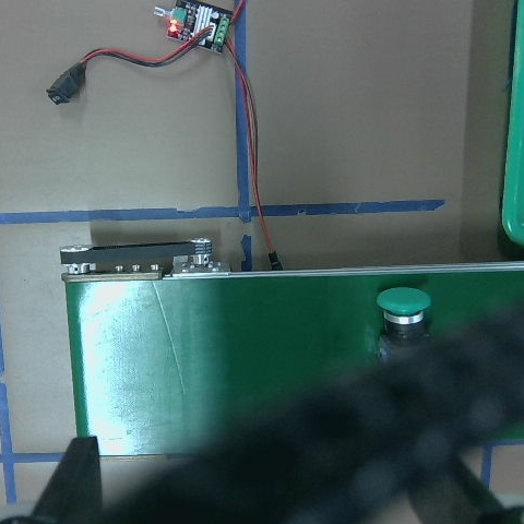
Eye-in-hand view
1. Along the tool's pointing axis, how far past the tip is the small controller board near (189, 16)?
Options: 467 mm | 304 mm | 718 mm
304 mm
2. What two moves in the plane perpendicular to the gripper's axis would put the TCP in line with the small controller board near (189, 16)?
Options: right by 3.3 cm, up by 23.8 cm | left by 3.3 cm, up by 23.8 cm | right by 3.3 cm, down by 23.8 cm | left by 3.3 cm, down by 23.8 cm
left by 3.3 cm, up by 23.8 cm
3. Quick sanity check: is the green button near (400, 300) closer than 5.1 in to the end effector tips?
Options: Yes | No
No
